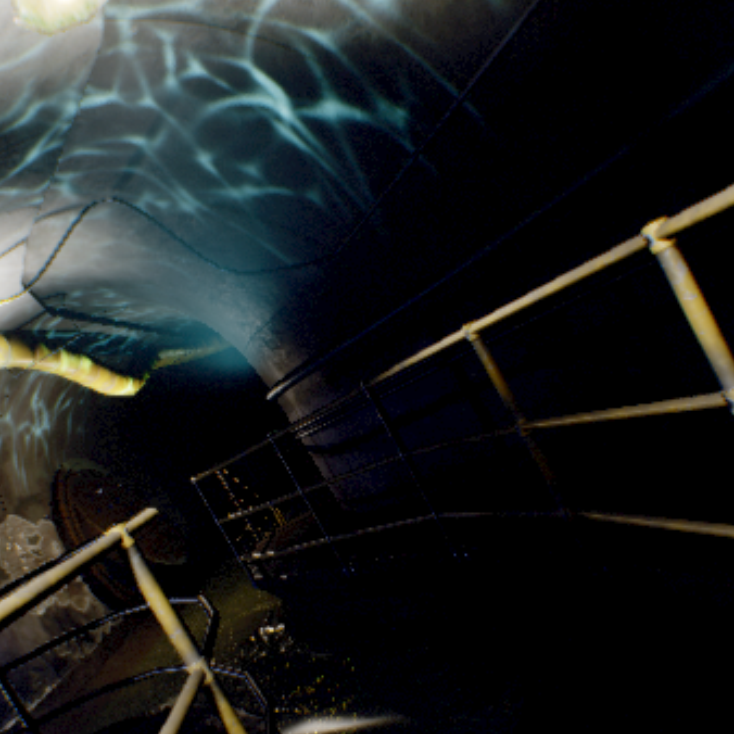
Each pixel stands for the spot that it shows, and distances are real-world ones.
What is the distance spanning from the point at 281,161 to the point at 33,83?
6.07 feet

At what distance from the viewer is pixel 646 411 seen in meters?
2.36

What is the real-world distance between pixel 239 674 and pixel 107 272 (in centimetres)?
521

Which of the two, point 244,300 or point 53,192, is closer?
point 53,192

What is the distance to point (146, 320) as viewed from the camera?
1129 cm

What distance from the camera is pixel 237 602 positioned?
11.2 metres

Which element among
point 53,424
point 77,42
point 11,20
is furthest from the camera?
point 53,424

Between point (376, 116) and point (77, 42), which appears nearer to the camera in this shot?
point (77, 42)

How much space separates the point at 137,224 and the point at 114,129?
1.22m

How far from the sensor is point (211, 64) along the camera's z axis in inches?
192

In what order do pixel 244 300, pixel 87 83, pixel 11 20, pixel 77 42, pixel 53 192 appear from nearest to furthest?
1. pixel 11 20
2. pixel 77 42
3. pixel 87 83
4. pixel 53 192
5. pixel 244 300

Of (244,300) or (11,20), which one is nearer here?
(11,20)

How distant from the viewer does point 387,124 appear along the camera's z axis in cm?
506

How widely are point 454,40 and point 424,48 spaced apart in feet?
0.73

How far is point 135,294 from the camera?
26.7ft

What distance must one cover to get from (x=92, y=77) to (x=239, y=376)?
13932 millimetres

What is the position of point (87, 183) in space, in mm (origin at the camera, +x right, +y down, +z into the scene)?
(-2306, -1445, 5844)

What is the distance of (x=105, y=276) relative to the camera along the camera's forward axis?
7.53 meters

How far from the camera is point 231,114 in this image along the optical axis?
5296 millimetres

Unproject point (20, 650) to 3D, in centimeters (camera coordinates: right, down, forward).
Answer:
(-454, 370, 831)

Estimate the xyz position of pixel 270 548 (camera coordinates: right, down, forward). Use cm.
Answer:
(-123, 230, 838)

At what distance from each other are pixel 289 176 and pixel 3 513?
6.95m

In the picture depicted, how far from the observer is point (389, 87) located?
480cm
